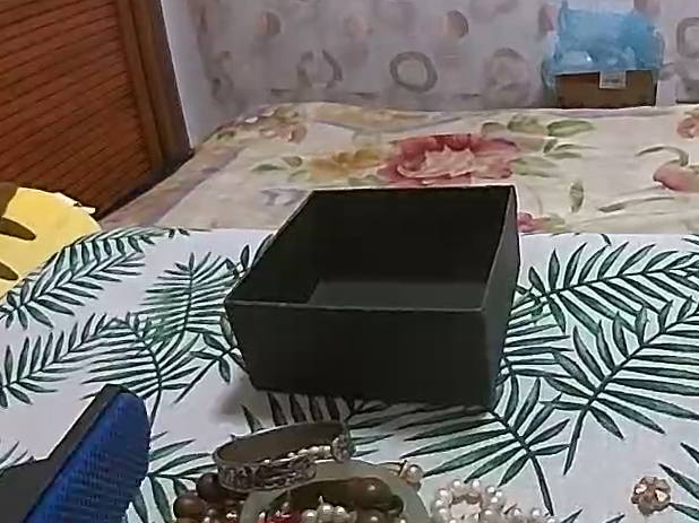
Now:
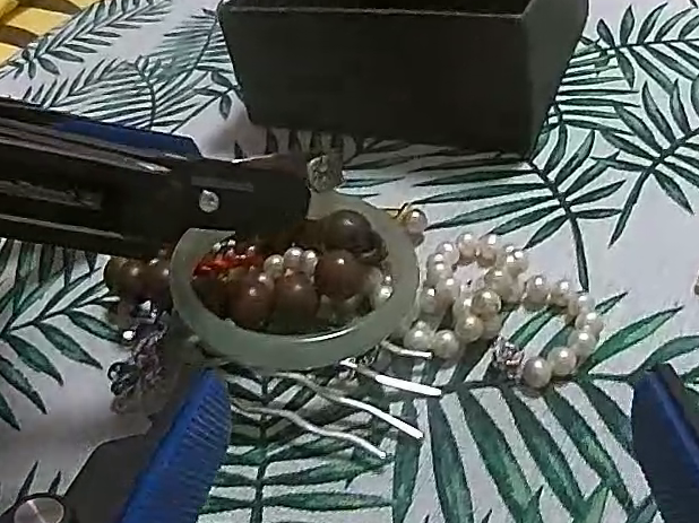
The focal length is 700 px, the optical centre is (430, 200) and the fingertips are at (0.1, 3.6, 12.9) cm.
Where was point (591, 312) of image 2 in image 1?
out of view
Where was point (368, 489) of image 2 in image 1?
out of view
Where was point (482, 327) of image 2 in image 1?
out of view
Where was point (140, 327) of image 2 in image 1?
out of view
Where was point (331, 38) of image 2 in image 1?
[322, 328]
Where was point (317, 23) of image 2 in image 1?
[309, 316]
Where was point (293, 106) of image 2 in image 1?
[292, 378]
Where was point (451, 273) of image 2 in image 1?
[450, 513]
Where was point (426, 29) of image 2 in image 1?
[403, 322]
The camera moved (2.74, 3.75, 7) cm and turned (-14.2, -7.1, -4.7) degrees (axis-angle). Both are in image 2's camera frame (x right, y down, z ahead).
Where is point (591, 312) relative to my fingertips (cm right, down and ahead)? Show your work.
Match in image 1: out of view, so can't triangulate
Depth ~ 19.4 cm
Right of the camera ~ 4.6 cm
Down from the camera ~ 3.2 cm
Offset = (right, down, depth) - fingertips = (4.6, 3.2, 19.4) - (0.1, 3.6, 12.9) = (4.5, -0.4, 6.5) cm
Between the fingers? no
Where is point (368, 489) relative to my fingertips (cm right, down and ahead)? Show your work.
Match in image 1: out of view, so can't triangulate
Depth ~ 16.1 cm
Right of the camera ~ -1.5 cm
Down from the camera ~ 7.1 cm
Offset = (right, down, depth) - fingertips = (-1.5, 7.1, 16.1) - (0.1, 3.6, 12.9) = (-1.6, 3.5, 3.2) cm
Between the fingers? no
